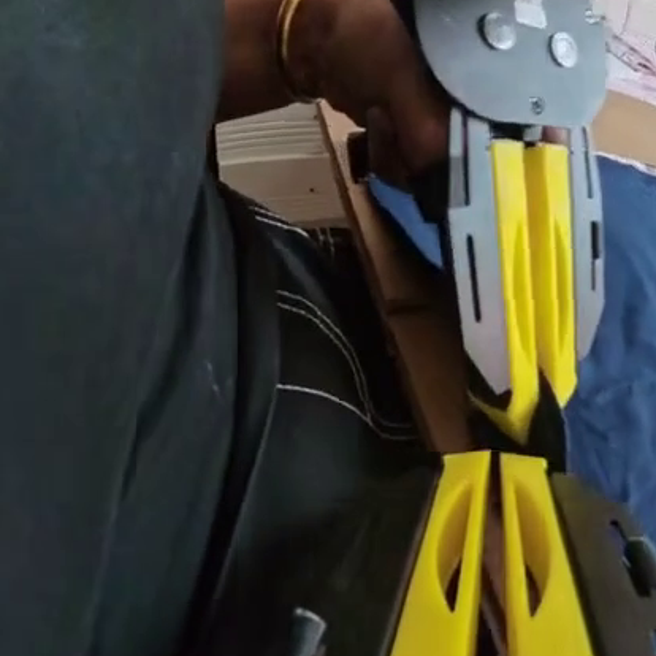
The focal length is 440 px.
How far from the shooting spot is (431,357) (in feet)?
0.855

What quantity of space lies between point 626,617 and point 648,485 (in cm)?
19.6

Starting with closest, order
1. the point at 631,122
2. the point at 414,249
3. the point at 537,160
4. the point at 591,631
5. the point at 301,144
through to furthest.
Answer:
the point at 591,631 → the point at 537,160 → the point at 414,249 → the point at 631,122 → the point at 301,144

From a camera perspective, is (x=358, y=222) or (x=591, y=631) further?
(x=358, y=222)

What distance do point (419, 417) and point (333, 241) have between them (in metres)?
0.164

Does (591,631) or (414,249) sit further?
(414,249)

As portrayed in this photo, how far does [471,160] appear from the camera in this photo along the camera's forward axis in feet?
0.452

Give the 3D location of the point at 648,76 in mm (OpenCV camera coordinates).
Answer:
(666, -667, 830)

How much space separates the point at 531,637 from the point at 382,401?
0.639 ft

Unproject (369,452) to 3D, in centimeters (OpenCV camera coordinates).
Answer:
(1.9, 6.0, 21.4)

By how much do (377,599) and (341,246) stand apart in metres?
0.293

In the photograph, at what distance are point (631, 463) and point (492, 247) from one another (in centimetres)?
16.7

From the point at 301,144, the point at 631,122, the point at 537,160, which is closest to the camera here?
the point at 537,160

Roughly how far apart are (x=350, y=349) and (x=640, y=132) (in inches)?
23.58

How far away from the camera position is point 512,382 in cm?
13.8

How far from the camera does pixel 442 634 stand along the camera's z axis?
0.059 meters

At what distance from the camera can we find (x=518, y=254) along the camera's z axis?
0.459ft

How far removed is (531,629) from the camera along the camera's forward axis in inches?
2.16

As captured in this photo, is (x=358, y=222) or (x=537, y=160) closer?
(x=537, y=160)

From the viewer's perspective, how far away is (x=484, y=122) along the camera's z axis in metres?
0.138

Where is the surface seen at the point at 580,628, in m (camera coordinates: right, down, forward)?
(0.038, 0.048, 0.052)

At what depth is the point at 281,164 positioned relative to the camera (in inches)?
40.77

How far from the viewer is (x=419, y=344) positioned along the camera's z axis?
26.7 centimetres
